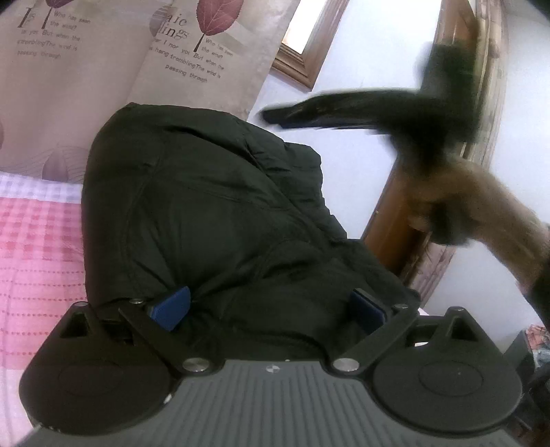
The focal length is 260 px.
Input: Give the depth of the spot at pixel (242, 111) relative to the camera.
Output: Close to 46.2 centimeters.
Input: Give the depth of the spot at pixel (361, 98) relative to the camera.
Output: Close to 15.0 centimeters.
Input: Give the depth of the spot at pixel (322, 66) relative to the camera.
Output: Close to 52.0 centimeters.
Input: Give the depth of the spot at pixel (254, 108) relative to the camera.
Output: Close to 48.9 centimeters.
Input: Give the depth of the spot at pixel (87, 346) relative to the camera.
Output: Close to 5.6 centimeters.
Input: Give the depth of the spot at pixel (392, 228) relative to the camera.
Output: Close to 105.3 centimeters.
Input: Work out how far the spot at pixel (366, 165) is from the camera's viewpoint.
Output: Depth: 77.9 centimeters.
